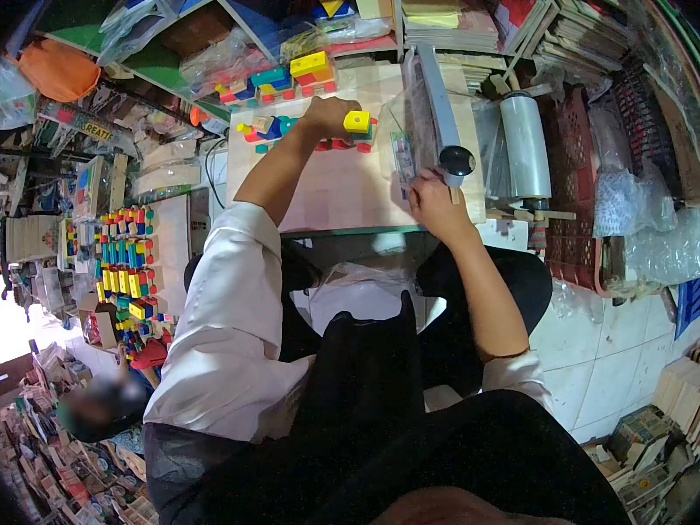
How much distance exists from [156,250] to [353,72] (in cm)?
86.1

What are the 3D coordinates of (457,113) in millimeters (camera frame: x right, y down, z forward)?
(230, -324, 486)

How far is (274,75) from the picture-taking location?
0.48 meters

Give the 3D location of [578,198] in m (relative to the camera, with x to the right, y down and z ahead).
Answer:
(0.656, -0.186, 0.549)

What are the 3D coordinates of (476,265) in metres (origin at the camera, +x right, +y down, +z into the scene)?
(0.174, 0.004, 0.344)

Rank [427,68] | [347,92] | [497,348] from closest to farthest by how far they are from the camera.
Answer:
1. [497,348]
2. [427,68]
3. [347,92]

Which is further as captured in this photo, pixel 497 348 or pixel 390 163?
pixel 390 163

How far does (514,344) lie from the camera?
0.32m

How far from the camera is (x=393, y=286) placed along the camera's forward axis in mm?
866

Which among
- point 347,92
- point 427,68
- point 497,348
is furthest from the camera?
point 347,92

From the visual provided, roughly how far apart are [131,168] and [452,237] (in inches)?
53.82

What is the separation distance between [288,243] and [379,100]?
0.56 metres

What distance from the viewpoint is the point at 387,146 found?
537 millimetres

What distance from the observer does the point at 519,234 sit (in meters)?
0.78

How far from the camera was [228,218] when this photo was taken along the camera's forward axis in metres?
0.27

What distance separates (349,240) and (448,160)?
59.3 centimetres

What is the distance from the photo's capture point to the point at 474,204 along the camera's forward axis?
1.662 feet

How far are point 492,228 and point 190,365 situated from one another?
88.2 centimetres

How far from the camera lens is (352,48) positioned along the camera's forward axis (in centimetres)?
47.4

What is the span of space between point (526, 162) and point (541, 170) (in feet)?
0.15

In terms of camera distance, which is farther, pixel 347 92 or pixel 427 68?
pixel 347 92

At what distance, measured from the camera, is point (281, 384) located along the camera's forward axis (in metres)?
0.19

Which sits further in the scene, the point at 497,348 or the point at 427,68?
the point at 427,68
